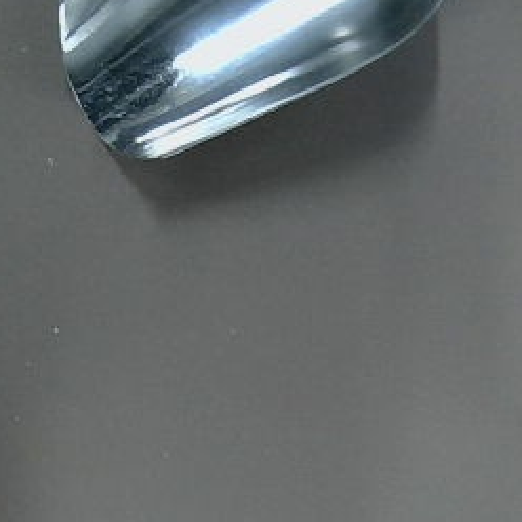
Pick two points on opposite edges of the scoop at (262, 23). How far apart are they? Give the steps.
Physical size: about 12.4 cm
Opposite edges: (59, 23), (422, 23)
Size in the image = 422 - 59 = 363 px
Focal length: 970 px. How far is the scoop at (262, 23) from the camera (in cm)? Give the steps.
Distance from the camera = focal length * physical size / size in the image = 970 * 12.4 / 363 = 33.1 cm
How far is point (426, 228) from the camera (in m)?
0.354
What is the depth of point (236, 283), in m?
0.355
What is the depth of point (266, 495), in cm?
35.3
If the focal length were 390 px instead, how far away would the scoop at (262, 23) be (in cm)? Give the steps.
Distance from the camera = focal length * physical size / size in the image = 390 * 12.4 / 363 = 13.3 cm
